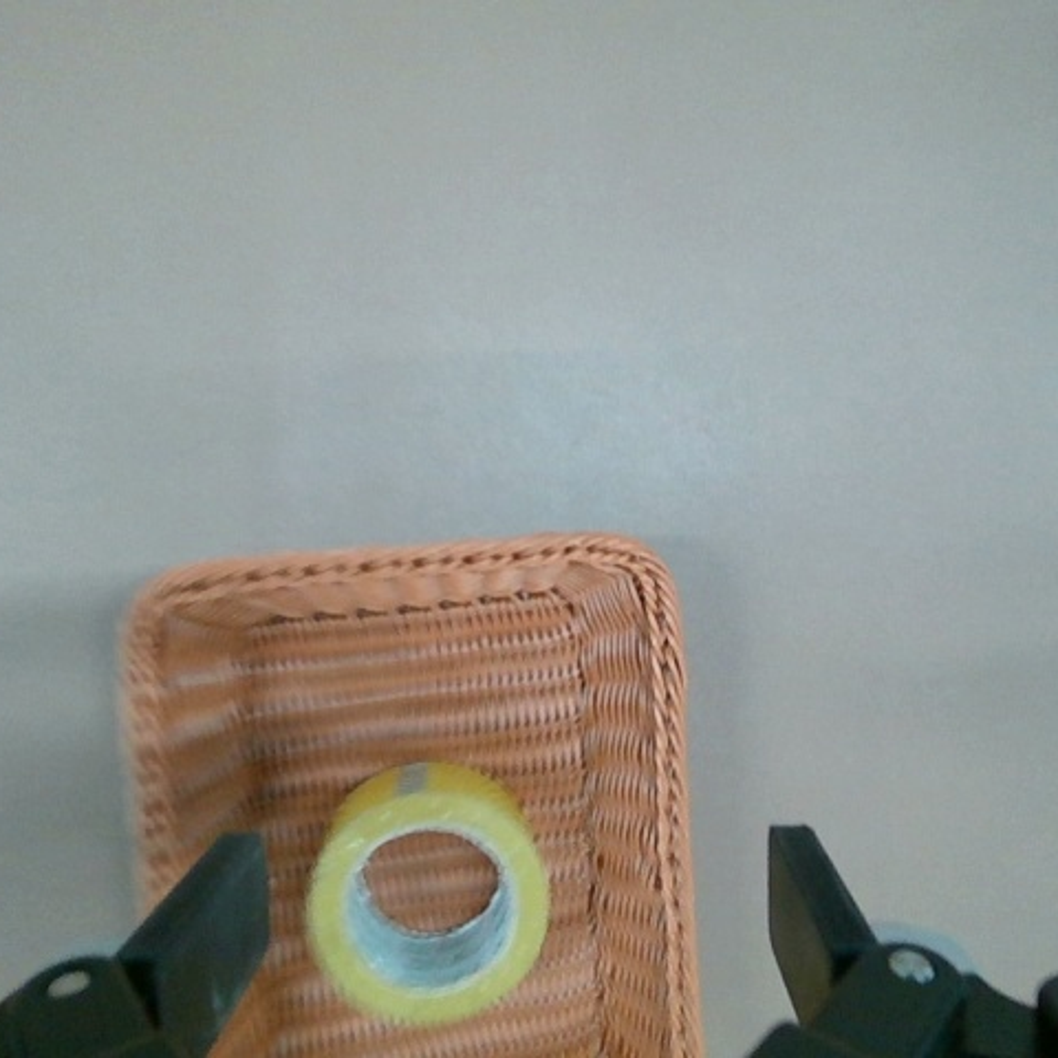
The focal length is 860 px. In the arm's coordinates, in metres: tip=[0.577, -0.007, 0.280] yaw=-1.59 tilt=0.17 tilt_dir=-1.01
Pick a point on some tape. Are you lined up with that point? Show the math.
Tape: pixel (404, 975)
Spot straight below the gripper: (470, 637)
Gap right in the picture ≈ -0.035 m
Gap up in the picture ≈ -0.156 m
Picture right, in the arm's axes = (cos(yaw), sin(yaw)) = (cos(-1.59), sin(-1.59)) = (-0.019, -1.000)
Picture up, in the arm's axes = (-sin(yaw), cos(yaw)) = (1.000, -0.019)
Move = gap right · picture right + gap up · picture up = -0.035 · (-0.019, -1.000) + (-0.156) · (1.000, -0.019) = (-0.155, 0.038) m
Target = tip + move = (0.577, -0.007) + (-0.155, 0.038) = (0.422, 0.031) m
Distance to move = √((-0.155)² + 0.038²) = 0.160 m
Lined up (within 0.02 m)? 0.160 ≥ 0.02, so no
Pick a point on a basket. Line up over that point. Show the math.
Basket: pixel (287, 677)
Spot straight below the gripper: (470, 637)
Gap right in the picture ≈ -0.092 m
Gap up in the picture ≈ -0.018 m
Picture right, in the arm's axes = (cos(yaw), sin(yaw)) = (cos(-1.59), sin(-1.59)) = (-0.019, -1.000)
Picture up, in the arm's axes = (-sin(yaw), cos(yaw)) = (1.000, -0.019)
Move = gap right · picture right + gap up · picture up = -0.092 · (-0.019, -1.000) + (-0.018) · (1.000, -0.019) = (-0.016, 0.092) m
Target = tip + move = (0.577, -0.007) + (-0.016, 0.092) = (0.561, 0.085) m
Distance to move = √((-0.016)² + 0.092²) = 0.093 m
Already lined up (within 0.02 m)? 0.093 ≥ 0.02, so no
